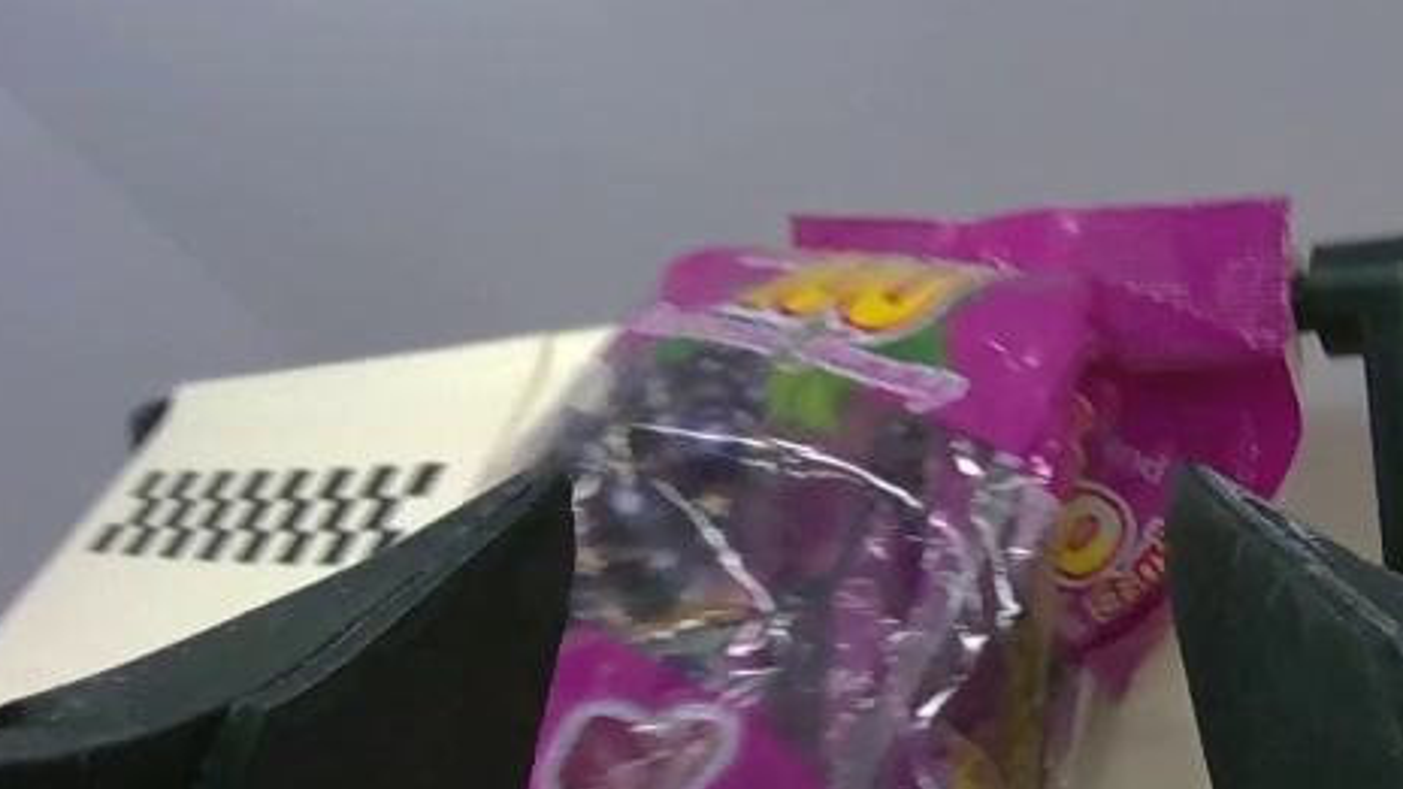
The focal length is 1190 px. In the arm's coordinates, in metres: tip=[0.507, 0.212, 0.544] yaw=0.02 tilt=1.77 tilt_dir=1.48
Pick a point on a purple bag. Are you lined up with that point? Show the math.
Purple bag: pixel (793, 769)
Where the gripper would land if it went straight down: (938, 595)
Offset right in the picture: about -0.021 m
Offset up in the picture: about -0.020 m
Picture right, in the arm's axes = (cos(yaw), sin(yaw)) = (cos(0.02), sin(0.02)) = (1.000, 0.020)
Picture up, in the arm's axes = (-sin(yaw), cos(yaw)) = (-0.020, 1.000)
Move = offset right * picture right + offset up * picture up = -0.021 * (1.000, 0.020) + (-0.020) * (-0.020, 1.000) = (-0.021, -0.020) m
New position = tip + move = (0.507, 0.212) + (-0.021, -0.020) = (0.486, 0.192) m
Length of the move = sqrt((-0.021)^2 + (-0.020)^2) = 0.029 m
Lined up (within 0.02 m)? 0.029 >= 0.02, so no
